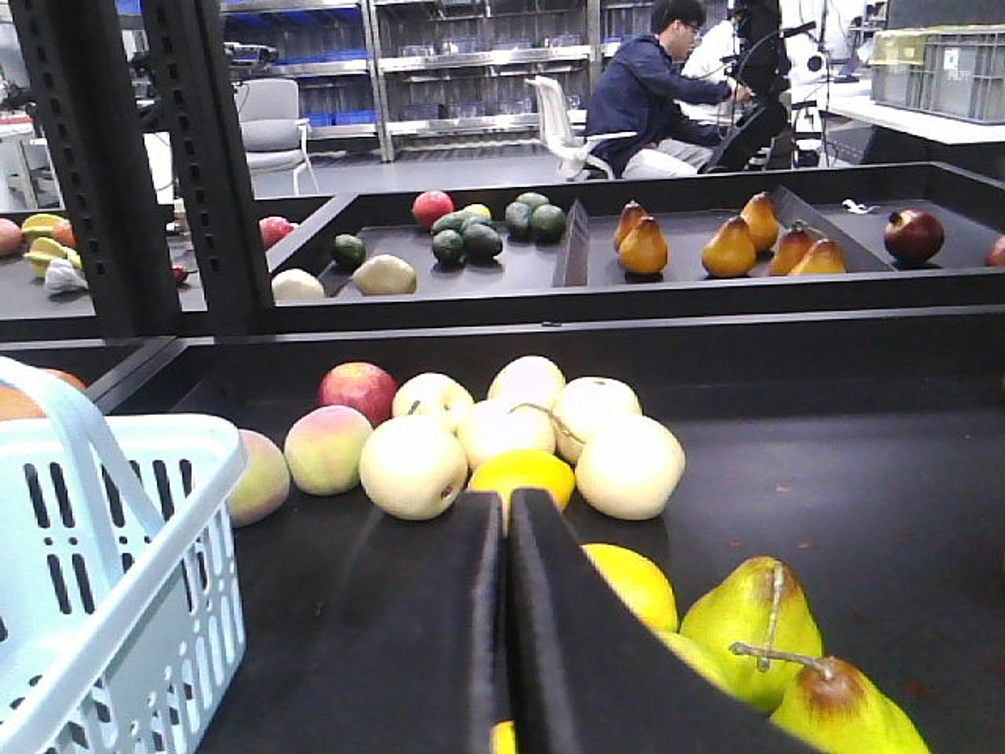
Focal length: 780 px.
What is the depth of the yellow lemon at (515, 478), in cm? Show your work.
True size ~ 8.0 cm
Edge pixels: (471, 477), (575, 480)
Size in pixels = sqrt((575 - 471)**2 + (480 - 477)**2) = 104 px
Depth = focal length * true size / size in pixels = 780 * 8.0 / 104 = 60.0 cm
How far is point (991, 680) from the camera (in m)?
0.439
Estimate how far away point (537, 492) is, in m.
0.112
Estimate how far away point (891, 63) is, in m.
2.420
